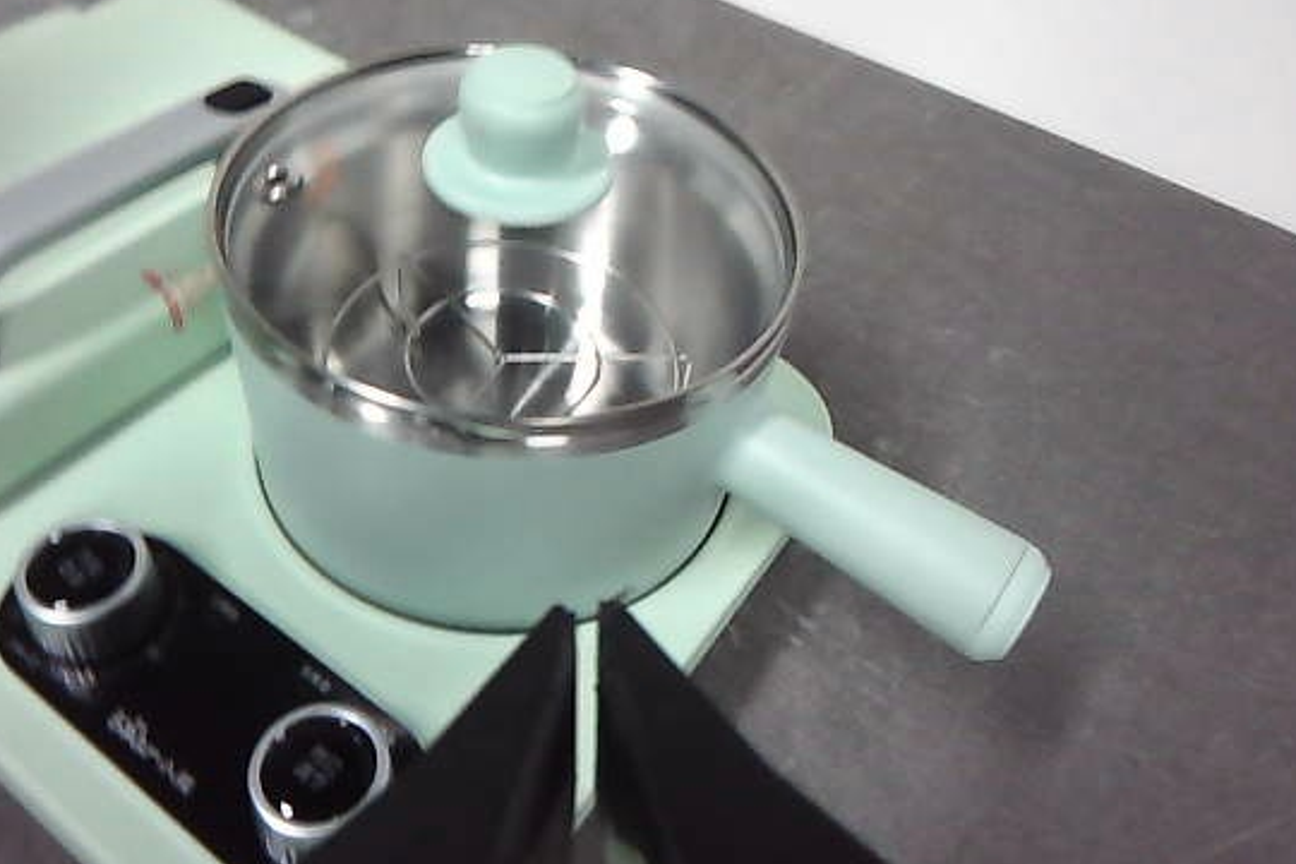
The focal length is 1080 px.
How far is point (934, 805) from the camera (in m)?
0.339
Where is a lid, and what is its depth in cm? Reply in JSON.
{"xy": [378, 246], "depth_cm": 31.9}
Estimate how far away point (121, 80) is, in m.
0.408
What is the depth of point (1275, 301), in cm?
53.1
